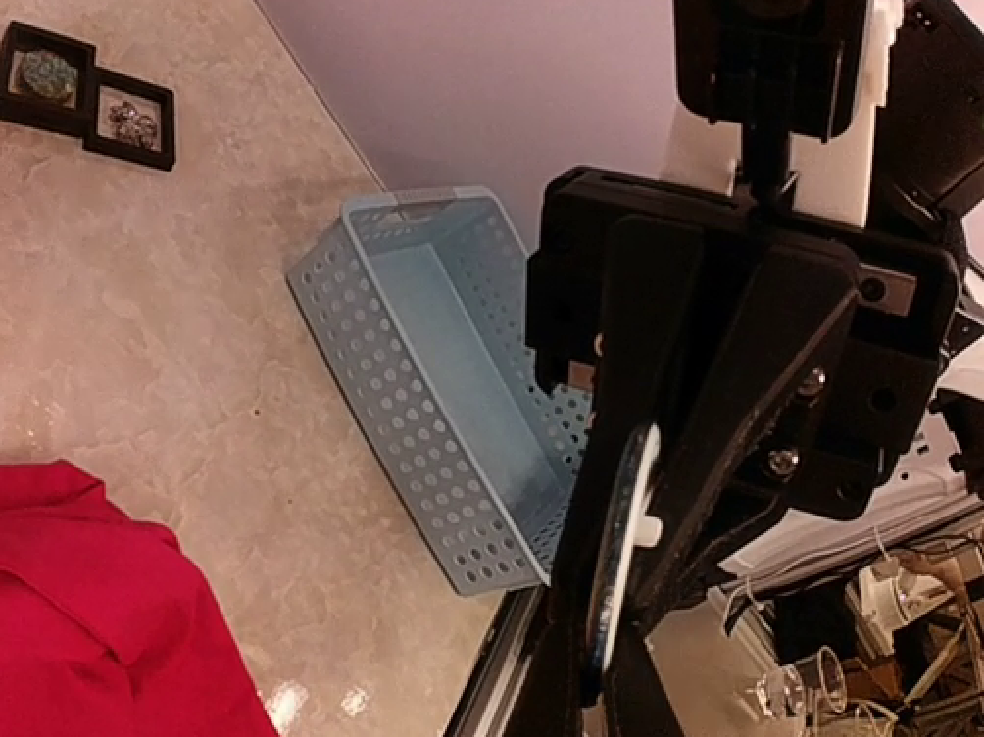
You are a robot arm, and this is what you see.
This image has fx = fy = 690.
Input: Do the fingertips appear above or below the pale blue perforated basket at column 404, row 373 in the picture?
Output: below
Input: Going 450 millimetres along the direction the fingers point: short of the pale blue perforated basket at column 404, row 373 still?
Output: no
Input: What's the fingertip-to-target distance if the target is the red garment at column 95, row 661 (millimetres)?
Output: 229 millimetres
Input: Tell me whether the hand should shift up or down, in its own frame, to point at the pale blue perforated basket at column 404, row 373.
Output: down
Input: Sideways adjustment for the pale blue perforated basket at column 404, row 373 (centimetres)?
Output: left by 11.0 centimetres
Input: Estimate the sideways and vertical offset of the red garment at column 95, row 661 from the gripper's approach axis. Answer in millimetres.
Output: left by 186 millimetres, down by 123 millimetres
